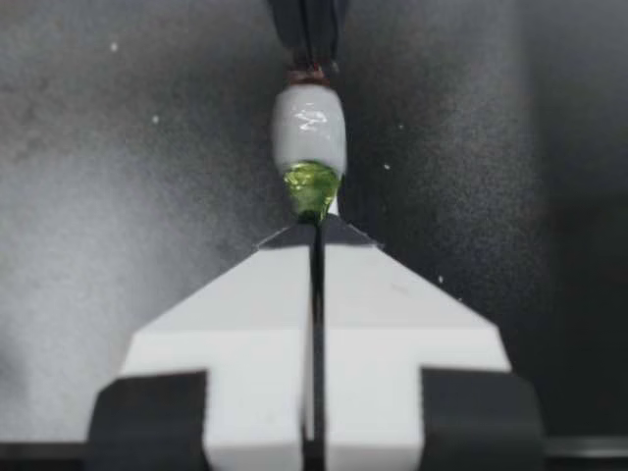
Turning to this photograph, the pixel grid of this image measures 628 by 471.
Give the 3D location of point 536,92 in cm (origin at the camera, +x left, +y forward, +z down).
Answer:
(-13.2, 36.5, -8.9)

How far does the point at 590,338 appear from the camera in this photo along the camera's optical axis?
0.327 metres

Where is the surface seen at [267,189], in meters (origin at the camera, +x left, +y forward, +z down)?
(0.025, 0.362, -0.032)

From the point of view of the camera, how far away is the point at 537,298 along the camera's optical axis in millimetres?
335

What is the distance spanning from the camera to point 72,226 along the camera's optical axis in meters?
0.367

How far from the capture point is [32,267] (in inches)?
14.26

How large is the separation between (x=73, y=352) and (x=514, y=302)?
0.800 feet

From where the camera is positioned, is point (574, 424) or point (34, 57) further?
point (34, 57)

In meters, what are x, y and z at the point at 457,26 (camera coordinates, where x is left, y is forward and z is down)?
(-0.089, 0.380, -0.133)

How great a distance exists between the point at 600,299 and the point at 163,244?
24.2 cm

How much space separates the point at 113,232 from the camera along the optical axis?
14.31 inches

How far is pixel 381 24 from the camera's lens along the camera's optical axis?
384 millimetres

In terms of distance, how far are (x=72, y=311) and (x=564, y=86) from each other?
312 millimetres

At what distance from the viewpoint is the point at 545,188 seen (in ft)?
1.149

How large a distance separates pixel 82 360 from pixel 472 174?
242mm

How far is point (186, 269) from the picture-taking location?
1.164 ft

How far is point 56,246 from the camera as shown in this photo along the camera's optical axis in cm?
36.4

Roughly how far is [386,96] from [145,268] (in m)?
0.173

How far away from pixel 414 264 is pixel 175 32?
0.208 m
